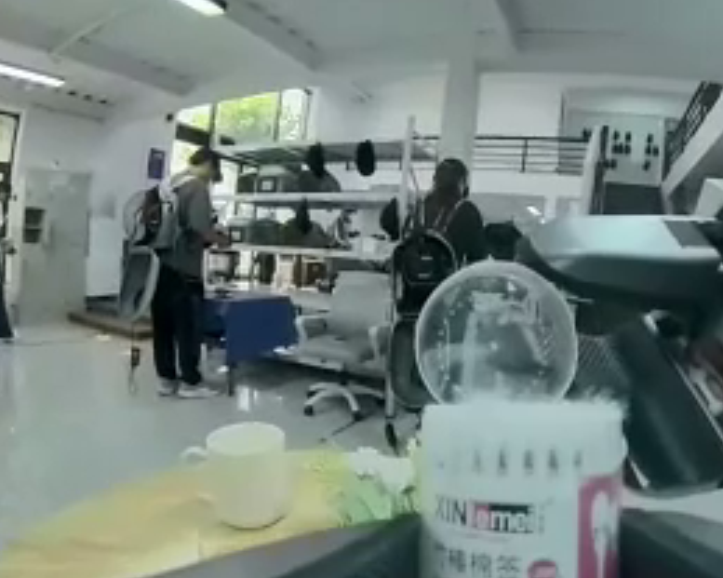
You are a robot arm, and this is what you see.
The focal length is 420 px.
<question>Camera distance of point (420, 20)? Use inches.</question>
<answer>122.3 in.</answer>
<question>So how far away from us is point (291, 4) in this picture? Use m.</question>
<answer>3.133 m.</answer>
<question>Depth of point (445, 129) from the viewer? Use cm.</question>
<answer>328.5 cm.</answer>
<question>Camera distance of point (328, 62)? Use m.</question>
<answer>3.895 m.</answer>
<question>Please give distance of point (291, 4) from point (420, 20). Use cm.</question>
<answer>101.4 cm.</answer>
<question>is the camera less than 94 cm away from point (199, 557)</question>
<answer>Yes.</answer>
